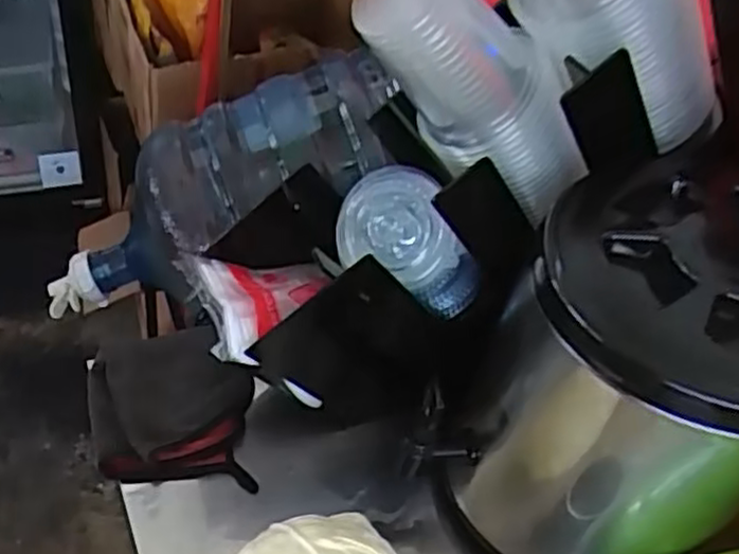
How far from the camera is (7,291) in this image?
61.75 inches

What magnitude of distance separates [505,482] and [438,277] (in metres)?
0.189

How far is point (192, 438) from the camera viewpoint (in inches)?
26.24

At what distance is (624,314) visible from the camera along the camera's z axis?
52.0 centimetres

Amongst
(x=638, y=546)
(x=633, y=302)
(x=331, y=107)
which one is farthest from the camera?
(x=331, y=107)

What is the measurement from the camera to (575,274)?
592mm

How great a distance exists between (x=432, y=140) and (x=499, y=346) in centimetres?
16.9

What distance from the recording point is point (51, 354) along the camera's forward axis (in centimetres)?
158.9

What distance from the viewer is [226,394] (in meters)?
0.720

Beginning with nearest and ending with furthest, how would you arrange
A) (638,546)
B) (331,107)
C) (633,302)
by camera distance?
(633,302), (638,546), (331,107)

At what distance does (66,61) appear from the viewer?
1.516 metres

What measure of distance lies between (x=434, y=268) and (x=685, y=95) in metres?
0.200

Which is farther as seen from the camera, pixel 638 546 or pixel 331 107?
pixel 331 107

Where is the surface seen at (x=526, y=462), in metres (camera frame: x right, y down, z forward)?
(0.125, 0.154, 0.644)

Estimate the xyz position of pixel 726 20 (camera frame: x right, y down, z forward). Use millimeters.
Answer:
(220, -157, 578)

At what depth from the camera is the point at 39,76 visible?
1.442m

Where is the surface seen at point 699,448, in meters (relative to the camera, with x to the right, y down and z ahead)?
(0.213, 0.118, 0.547)

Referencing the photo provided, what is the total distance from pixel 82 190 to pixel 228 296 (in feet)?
3.657

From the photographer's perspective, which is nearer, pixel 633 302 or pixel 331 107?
pixel 633 302

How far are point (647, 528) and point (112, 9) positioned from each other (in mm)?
971

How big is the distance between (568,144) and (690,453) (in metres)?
0.226

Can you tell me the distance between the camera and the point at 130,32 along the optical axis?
1083 mm
